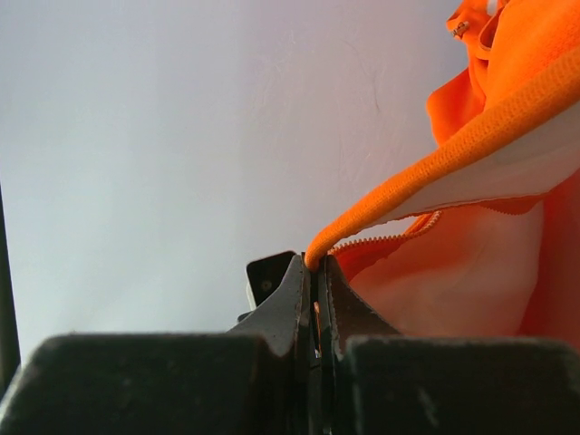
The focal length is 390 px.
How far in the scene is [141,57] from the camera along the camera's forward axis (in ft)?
2.552

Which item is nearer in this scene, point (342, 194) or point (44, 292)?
point (342, 194)

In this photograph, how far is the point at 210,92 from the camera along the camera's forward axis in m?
0.762

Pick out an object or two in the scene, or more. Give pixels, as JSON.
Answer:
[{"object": "pale zipper teeth", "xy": [392, 237]}]

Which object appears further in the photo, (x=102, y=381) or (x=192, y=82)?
(x=192, y=82)

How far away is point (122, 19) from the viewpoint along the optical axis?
773 millimetres

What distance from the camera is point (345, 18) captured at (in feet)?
2.261

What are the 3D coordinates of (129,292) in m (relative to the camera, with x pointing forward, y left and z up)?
(0.876, 0.346, -0.162)

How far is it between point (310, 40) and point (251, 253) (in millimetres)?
420

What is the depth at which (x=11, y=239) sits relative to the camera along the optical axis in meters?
0.917

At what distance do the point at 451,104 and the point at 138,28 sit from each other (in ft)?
1.989

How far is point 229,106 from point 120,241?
371mm

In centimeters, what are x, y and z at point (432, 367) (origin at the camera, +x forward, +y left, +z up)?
(3.2, -1.2, -1.3)

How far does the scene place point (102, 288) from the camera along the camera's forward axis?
0.888 m

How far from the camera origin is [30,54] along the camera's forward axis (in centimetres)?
82.4

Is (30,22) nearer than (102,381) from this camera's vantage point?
No

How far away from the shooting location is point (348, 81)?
2.314ft

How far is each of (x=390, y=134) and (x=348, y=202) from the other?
0.147 m
